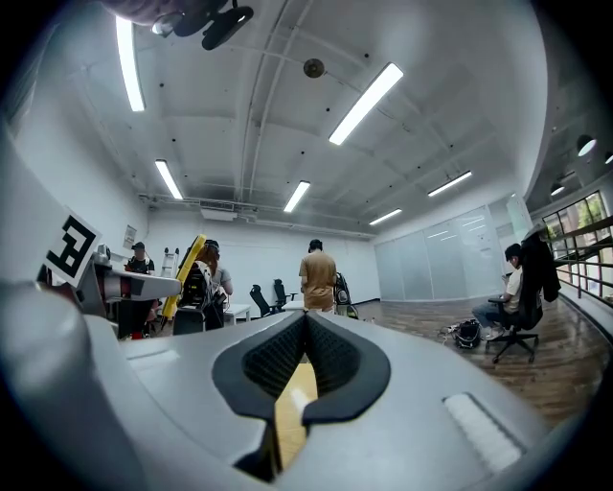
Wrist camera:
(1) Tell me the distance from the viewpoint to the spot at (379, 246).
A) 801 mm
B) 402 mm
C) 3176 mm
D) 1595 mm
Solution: C)
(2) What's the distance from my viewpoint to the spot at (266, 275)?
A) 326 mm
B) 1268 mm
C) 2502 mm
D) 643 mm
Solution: C)
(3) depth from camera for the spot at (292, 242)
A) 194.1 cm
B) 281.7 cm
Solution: B)
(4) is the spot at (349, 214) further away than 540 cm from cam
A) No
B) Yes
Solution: A)
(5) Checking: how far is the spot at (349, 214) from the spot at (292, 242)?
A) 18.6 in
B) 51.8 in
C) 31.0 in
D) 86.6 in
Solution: B)
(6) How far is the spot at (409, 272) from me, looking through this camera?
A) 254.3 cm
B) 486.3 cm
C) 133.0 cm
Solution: A)
